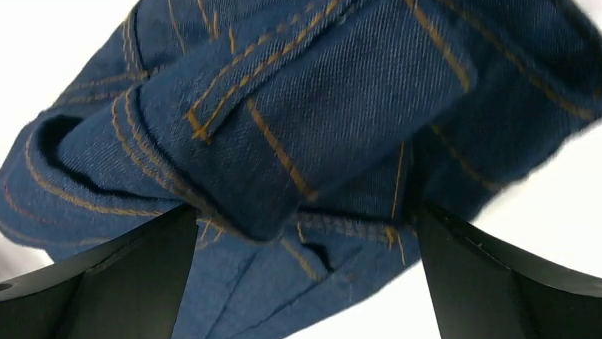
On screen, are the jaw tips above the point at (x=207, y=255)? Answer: yes
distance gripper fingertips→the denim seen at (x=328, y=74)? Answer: 6.6 centimetres
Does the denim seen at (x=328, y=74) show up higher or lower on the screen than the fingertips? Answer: higher
